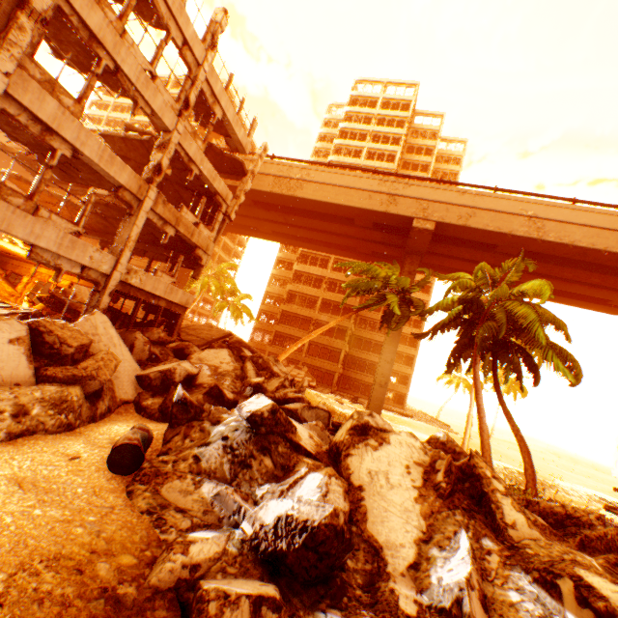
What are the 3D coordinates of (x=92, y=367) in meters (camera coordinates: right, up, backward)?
(-5.00, -1.35, -7.13)

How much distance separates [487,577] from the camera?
3.76 meters

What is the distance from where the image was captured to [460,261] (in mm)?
29156

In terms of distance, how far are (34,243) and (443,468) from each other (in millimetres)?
11273

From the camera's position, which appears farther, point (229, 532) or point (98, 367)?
point (98, 367)

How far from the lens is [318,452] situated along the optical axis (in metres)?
6.14

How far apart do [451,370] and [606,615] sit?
718 inches

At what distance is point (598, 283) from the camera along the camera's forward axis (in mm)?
25688

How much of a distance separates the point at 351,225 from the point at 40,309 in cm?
2345

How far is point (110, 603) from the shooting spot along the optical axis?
2.90m

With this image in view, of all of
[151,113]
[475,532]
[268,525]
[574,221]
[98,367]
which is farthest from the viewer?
[574,221]

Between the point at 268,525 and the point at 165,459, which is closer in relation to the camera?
the point at 268,525

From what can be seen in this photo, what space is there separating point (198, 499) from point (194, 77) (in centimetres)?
1481

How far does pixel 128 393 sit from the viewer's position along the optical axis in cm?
856

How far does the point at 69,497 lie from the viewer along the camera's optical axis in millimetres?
4078

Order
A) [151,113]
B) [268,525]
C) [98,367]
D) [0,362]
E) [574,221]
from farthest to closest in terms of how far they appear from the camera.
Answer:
[574,221] > [151,113] > [98,367] > [0,362] > [268,525]

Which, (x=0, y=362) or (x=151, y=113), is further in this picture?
(x=151, y=113)

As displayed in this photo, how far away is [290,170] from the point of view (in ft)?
88.3

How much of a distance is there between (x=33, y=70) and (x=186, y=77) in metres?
6.01

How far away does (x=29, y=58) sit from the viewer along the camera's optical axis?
747 cm

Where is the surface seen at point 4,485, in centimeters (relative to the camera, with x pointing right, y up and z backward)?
(-366, -212, -371)

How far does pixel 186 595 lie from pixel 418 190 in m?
26.4

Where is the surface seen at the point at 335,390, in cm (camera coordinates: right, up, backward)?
(366, -1126, -4262)
